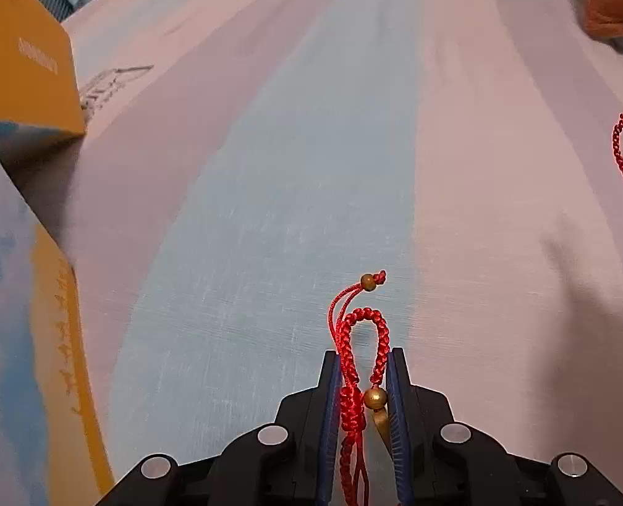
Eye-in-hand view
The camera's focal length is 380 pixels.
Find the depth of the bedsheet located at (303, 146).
28 cm
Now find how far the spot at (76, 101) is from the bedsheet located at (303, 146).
25 cm
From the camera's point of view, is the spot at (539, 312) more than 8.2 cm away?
yes
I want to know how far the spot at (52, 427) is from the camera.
12 cm
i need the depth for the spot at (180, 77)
39 cm
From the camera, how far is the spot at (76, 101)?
31 cm
